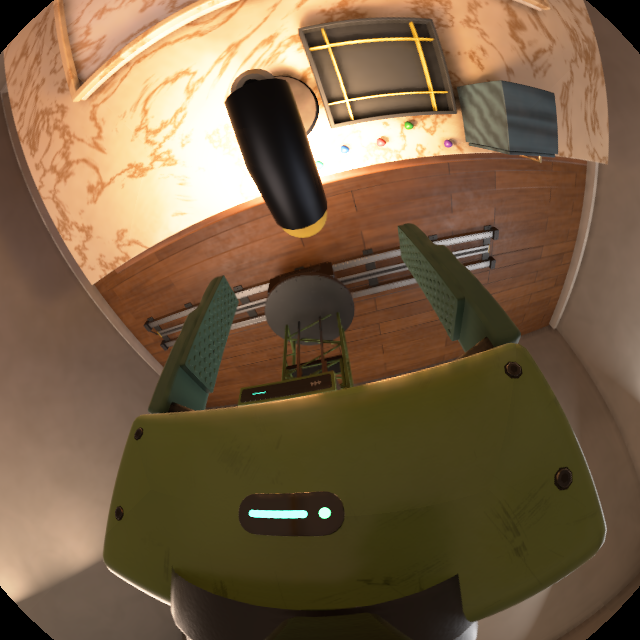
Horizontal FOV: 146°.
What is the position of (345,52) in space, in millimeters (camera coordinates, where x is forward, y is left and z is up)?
(287, -50, 523)

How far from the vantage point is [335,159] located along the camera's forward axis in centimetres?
45.6

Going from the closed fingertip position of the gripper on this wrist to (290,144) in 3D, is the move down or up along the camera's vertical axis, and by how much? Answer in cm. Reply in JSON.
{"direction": "up", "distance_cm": 14.2}

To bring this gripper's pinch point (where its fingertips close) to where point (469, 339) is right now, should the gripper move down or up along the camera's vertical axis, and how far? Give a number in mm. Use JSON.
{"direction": "down", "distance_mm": 39}

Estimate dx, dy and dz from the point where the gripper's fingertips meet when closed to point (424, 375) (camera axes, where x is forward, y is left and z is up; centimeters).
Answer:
(-9.6, -2.6, -4.3)

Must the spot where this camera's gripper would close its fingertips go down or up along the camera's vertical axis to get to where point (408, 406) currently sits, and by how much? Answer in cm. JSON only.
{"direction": "down", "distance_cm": 4.8}

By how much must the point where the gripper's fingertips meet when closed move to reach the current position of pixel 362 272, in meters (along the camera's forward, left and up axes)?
(1.329, -0.260, 0.253)

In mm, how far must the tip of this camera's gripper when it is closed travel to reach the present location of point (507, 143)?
474

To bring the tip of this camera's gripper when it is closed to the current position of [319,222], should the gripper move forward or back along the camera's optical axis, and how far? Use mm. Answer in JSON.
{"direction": "forward", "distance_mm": 183}

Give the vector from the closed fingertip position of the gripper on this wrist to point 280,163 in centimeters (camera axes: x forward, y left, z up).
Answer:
(7.1, 3.4, 12.3)

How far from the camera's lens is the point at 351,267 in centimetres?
147.3

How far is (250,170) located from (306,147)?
0.064m

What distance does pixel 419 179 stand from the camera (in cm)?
111.7

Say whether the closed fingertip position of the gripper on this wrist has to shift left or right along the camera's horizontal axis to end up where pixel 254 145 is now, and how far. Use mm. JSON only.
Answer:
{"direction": "left", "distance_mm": 60}

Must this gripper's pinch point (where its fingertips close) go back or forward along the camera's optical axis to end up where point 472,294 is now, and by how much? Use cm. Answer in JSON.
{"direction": "back", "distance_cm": 6.9}

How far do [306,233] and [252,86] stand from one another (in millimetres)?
209

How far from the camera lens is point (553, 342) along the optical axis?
1794mm

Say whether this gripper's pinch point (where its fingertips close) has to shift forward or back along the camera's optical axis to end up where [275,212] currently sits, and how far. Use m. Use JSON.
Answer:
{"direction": "forward", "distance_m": 0.141}

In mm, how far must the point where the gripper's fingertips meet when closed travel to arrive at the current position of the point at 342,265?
1312

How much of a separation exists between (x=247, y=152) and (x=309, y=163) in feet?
0.221
